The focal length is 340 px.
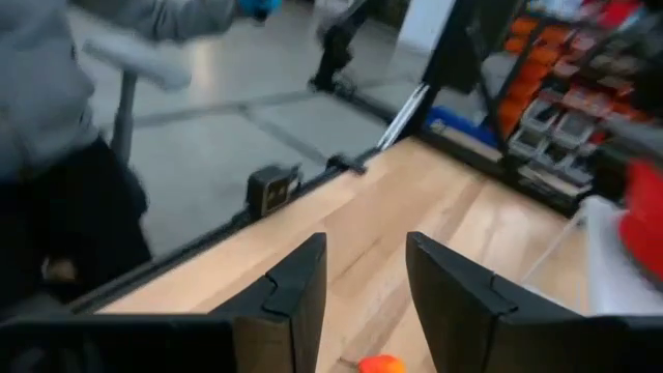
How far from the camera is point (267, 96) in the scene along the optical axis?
291.0cm

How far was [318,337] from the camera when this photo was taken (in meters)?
0.089

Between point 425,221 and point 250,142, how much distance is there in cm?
189.0

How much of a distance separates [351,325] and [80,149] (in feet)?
2.375

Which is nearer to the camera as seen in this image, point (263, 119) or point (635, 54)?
point (635, 54)

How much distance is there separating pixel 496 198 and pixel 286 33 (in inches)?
201.44

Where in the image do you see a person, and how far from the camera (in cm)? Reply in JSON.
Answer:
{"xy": [62, 135], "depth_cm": 65.0}

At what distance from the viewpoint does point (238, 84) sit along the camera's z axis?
2.970m

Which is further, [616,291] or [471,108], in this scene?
[471,108]

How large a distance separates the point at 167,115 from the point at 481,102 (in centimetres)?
212.7

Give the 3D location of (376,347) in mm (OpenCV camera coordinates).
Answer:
(37, 138, 288)

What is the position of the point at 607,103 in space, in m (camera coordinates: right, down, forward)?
(1.452, -0.453, 1.757)

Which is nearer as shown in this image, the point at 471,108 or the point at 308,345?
the point at 308,345

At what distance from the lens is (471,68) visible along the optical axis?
1.986 feet

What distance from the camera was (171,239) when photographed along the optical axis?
137.5 cm

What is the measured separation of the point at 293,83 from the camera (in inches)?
133.05

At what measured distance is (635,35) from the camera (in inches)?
13.12

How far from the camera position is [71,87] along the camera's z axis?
630mm
